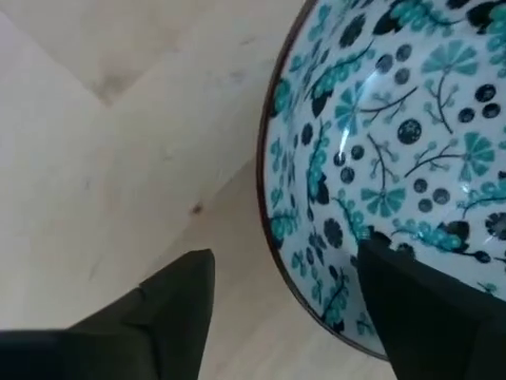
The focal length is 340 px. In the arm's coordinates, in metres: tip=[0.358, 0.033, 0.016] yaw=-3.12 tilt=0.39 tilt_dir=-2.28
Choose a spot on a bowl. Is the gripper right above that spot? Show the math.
Bowl: at (439, 137)
Spot straight below the gripper: (261, 239)
Offset right in the picture ≈ 0.059 m
Offset up in the picture ≈ 0.038 m
Picture right, in the arm's axes = (cos(yaw), sin(yaw)) = (cos(-3.12), sin(-3.12)) = (-1.000, -0.022)
Picture up, in the arm's axes = (-sin(yaw), cos(yaw)) = (0.022, -1.000)
Move = offset right · picture right + offset up · picture up = 0.059 · (-1.000, -0.022) + 0.038 · (0.022, -1.000) = (-0.058, -0.039) m
Target = tip + move = (0.358, 0.033) + (-0.058, -0.039) = (0.300, -0.006) m
Length of the move = √((-0.058)² + (-0.039)²) = 0.070 m
Lined up (within 0.02 m)? 0.070 ≥ 0.02, so no
